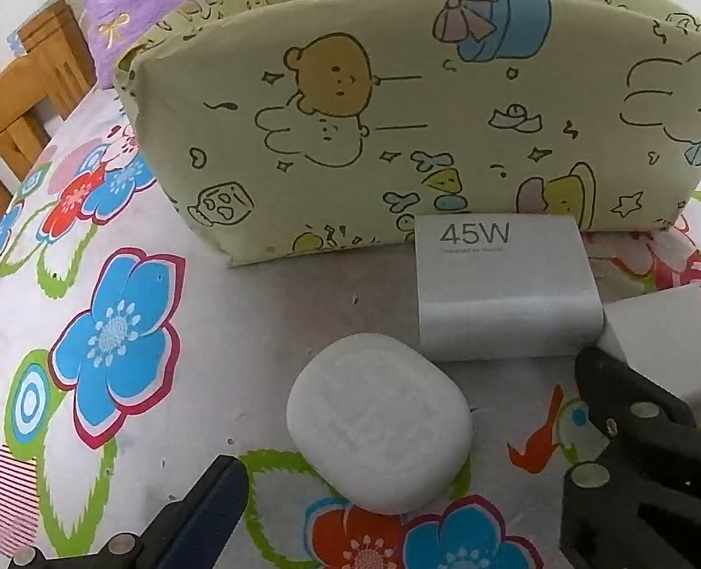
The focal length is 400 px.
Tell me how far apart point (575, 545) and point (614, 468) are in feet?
0.053

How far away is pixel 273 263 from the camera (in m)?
0.161

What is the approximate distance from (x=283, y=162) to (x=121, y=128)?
262 mm

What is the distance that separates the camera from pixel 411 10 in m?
0.074

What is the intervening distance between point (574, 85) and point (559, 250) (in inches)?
2.06

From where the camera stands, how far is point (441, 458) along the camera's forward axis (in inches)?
3.69

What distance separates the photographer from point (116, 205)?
21.4cm

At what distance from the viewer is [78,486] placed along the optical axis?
0.398ft

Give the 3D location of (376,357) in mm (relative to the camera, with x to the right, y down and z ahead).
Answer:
(7, 20, 111)

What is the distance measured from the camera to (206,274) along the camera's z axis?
0.165 m

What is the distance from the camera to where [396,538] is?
0.098 meters

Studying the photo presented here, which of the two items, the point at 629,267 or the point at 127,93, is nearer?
the point at 127,93

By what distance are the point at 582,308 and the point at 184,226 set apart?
17.4cm

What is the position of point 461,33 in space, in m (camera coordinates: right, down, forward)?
(0.022, -0.059, 0.078)

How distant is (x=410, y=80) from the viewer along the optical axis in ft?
0.294

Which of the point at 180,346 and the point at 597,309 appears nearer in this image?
the point at 597,309

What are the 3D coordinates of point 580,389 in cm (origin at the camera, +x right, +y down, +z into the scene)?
(7.0, 3.1, 10.6)

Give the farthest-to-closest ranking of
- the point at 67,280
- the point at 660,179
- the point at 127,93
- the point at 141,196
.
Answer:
the point at 141,196 → the point at 67,280 → the point at 660,179 → the point at 127,93

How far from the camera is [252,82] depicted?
8.9cm

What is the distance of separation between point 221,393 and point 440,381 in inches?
3.02

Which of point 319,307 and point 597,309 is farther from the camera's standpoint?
point 319,307

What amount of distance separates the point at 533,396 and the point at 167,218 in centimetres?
18.6

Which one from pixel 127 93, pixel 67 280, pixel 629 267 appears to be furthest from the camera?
pixel 67 280
